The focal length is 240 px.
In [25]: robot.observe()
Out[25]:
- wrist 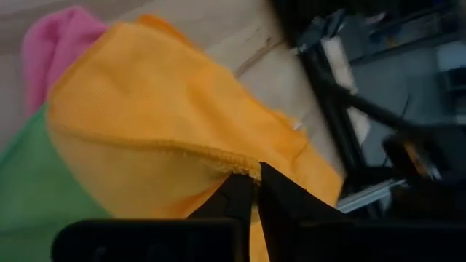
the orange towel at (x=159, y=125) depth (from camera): 20.6 centimetres
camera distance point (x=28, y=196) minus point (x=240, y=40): -17.8 centimetres
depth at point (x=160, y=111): 21.1 centimetres
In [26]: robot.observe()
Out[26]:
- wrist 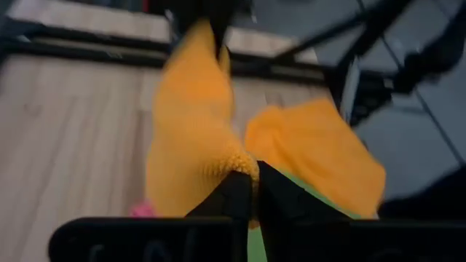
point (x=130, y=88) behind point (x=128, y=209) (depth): 11.9 centimetres
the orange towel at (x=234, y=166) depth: 9.5 centimetres
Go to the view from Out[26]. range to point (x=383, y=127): 196.4 centimetres
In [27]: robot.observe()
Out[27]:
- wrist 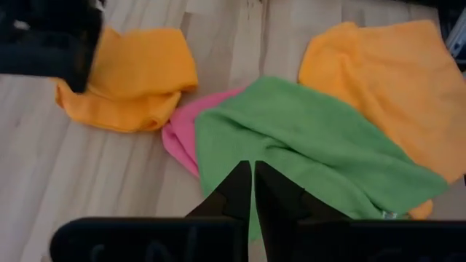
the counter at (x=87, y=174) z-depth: 30.8 centimetres
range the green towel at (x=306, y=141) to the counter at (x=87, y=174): 29.1 centimetres
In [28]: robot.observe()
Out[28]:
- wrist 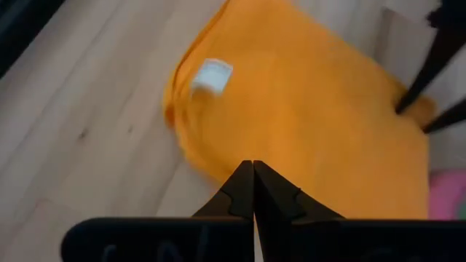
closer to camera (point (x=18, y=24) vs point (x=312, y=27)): point (x=18, y=24)
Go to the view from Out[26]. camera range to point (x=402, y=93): 70.3 centimetres
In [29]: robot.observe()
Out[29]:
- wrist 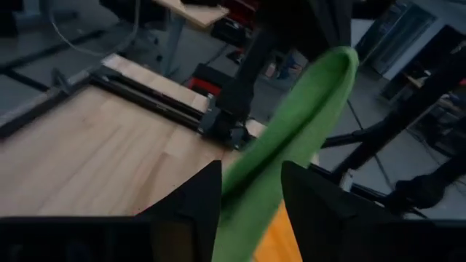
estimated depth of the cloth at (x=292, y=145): 13.8 centimetres
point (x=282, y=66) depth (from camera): 305.0 centimetres
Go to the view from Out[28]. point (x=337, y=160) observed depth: 17.5 centimetres
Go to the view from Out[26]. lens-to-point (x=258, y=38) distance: 68.1 centimetres
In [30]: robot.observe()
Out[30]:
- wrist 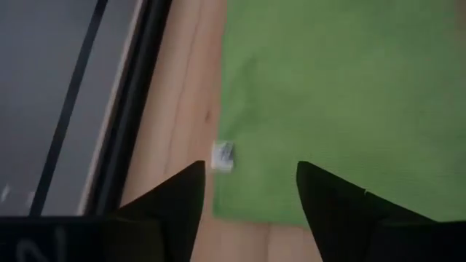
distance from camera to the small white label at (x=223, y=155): 19.0 centimetres
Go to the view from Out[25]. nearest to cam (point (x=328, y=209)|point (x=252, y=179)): point (x=328, y=209)
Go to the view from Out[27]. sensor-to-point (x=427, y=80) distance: 39.6 centimetres
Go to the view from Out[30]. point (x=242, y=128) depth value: 19.2 centimetres
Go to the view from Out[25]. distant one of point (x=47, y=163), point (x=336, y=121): point (x=336, y=121)
